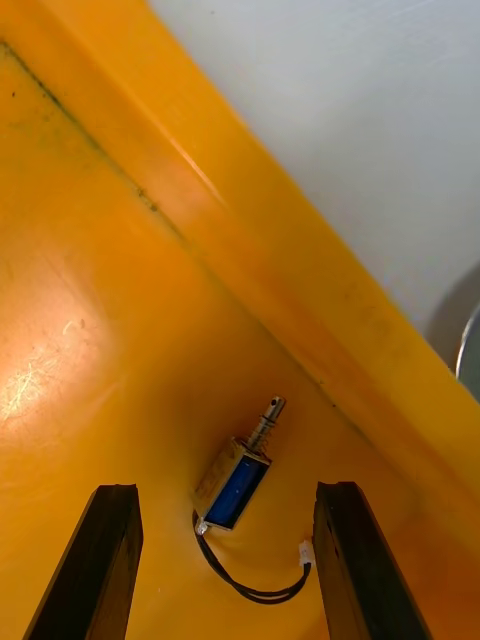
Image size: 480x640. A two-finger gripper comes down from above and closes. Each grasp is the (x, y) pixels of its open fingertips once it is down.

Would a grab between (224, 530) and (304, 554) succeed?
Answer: No

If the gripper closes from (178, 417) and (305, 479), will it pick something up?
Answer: Yes

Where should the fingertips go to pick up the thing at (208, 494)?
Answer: [[194, 439], [280, 479]]

